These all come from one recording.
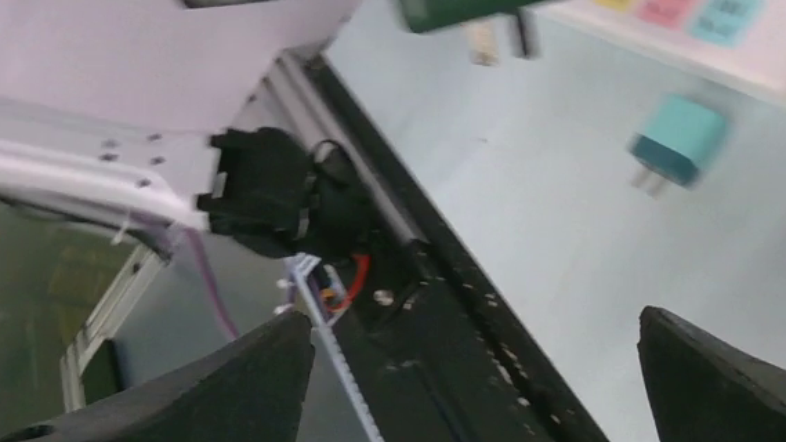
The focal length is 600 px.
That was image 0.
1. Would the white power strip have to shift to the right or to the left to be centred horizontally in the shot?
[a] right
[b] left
b
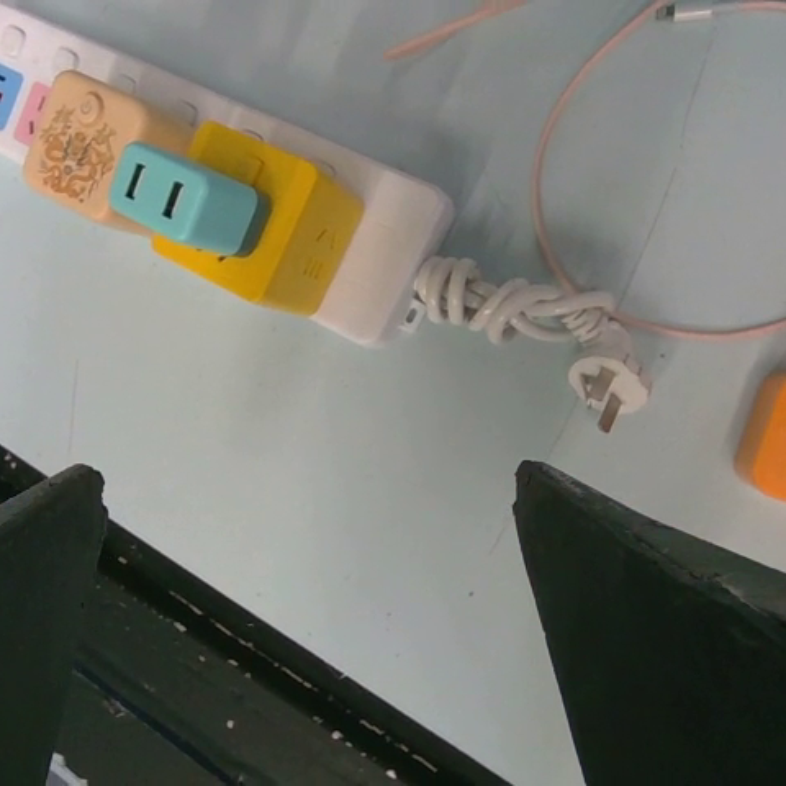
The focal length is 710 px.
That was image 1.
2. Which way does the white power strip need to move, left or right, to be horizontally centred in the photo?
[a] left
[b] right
b
